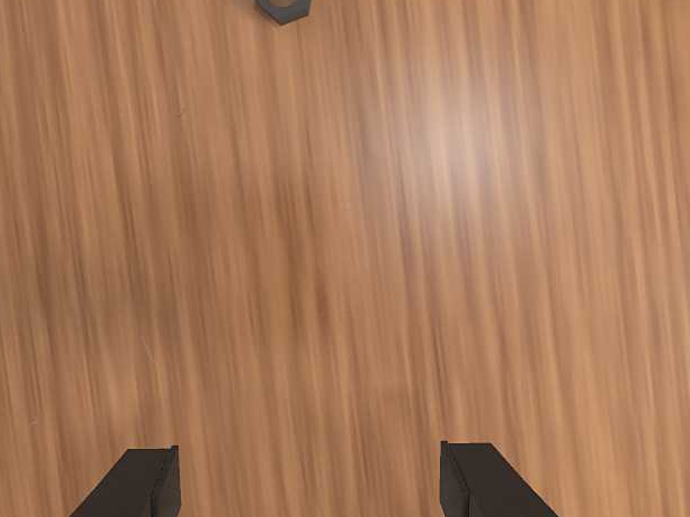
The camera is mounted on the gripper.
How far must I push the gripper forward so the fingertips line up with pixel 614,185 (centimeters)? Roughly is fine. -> Close to 5 centimeters.
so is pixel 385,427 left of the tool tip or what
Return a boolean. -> False
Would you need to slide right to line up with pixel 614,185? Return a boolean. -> True
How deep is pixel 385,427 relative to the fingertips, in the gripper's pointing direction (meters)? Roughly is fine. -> Looks like 0.05 meters.
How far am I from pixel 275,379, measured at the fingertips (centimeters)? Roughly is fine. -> It measures 6 centimeters.
